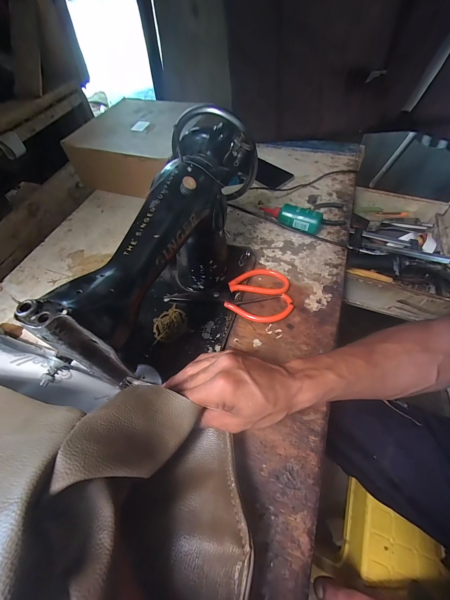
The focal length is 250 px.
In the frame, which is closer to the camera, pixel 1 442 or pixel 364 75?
pixel 1 442

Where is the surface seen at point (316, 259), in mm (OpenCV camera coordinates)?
(163, -72, 442)

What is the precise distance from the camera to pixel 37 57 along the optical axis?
0.529 m

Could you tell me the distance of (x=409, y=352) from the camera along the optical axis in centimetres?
28.1

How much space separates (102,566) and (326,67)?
2.387 ft

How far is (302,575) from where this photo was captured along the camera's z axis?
0.226m

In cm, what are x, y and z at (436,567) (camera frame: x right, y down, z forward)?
(33.8, 42.6, 39.6)

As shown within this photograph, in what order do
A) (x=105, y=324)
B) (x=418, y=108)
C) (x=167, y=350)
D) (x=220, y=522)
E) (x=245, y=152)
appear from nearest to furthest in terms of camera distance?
(x=105, y=324), (x=220, y=522), (x=245, y=152), (x=167, y=350), (x=418, y=108)

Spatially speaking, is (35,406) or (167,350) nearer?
(35,406)

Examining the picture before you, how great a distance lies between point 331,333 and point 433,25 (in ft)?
2.457

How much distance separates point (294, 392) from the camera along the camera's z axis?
0.255 metres

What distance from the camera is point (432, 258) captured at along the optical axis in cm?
51.0

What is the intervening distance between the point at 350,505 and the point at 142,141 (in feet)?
2.785

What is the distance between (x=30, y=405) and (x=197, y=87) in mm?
826

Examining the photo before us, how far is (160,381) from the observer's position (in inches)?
13.18

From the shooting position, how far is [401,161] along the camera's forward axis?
48.23 inches

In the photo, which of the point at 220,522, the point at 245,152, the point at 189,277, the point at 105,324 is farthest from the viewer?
the point at 189,277

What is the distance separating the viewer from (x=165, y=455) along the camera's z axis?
221 mm

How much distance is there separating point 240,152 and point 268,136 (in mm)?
418

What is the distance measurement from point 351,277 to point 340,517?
79.1cm

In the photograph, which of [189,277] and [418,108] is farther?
[418,108]

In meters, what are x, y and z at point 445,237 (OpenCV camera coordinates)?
(0.531, -0.151, 0.598)

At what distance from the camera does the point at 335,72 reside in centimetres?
49.5
